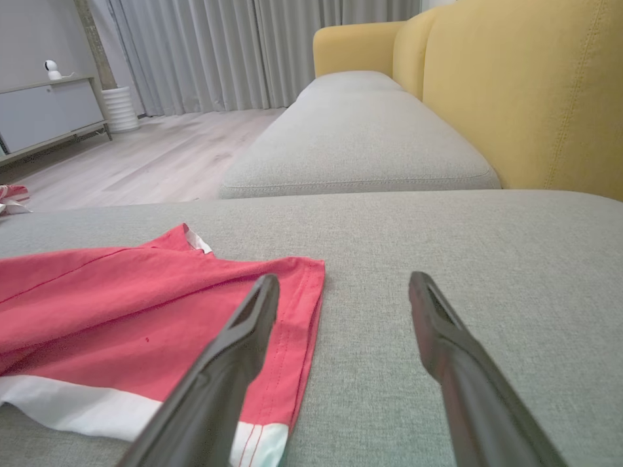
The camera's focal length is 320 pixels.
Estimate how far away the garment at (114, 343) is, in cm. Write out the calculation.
Physical size ~ 11.7 cm
Edges: (105, 435), (125, 248)
Size in pixels = sqrt((125 - 105)**2 + (435 - 248)**2) = 188 px
Distance = focal length * physical size / size in pixels = 320 * 11.7 / 188 = 19.9 cm
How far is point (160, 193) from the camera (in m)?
1.545
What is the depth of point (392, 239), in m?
0.306
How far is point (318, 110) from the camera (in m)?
1.027
